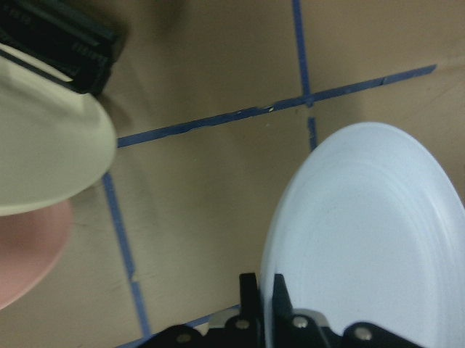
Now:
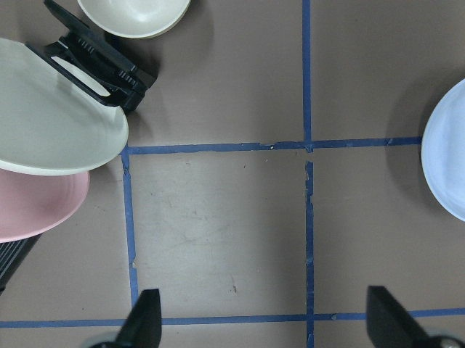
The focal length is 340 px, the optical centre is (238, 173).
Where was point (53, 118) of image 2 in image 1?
[6, 124]
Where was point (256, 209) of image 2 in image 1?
[263, 181]
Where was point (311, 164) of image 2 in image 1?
[313, 119]
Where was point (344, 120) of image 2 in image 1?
[340, 67]
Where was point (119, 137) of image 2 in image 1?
[100, 132]
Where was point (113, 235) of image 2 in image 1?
[104, 252]
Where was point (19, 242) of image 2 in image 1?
out of view
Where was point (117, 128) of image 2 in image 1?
[92, 121]
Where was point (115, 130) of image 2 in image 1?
[90, 124]
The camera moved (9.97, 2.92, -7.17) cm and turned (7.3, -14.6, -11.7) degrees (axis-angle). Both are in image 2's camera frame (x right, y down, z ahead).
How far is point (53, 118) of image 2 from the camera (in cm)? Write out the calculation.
In image 1: (6, 124)
Lens distortion: small
Without the rotation = (6, 124) rotated by (-7.3, 14.6, 11.7) degrees = (126, 139)
Disparity in x = 126 - 53 = 73 px
Pixels from centre = 126 - 238 = -112 px
Depth = (focal length * move right - pixels from centre * move ahead) / disparity = (340 * 9.97 - (-112) * (-7.17)) / 73 = (3389.8 - 803.04) / 73 = 2586.76 / 73 = 35.4 cm
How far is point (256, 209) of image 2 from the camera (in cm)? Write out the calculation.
In image 1: (263, 181)
Lens distortion: small
Without the rotation = (263, 181) rotated by (-7.3, 14.6, 11.7) degrees = (347, 241)
Disparity in x = 347 - 256 = 91 px
Pixels from centre = 347 - 238 = 109 px
Depth = (focal length * move right - pixels from centre * move ahead) / disparity = (340 * 9.97 - 109 * (-7.17)) / 91 = (3389.8 - (-781.53)) / 91 = 4171.33 / 91 = 45.8 cm
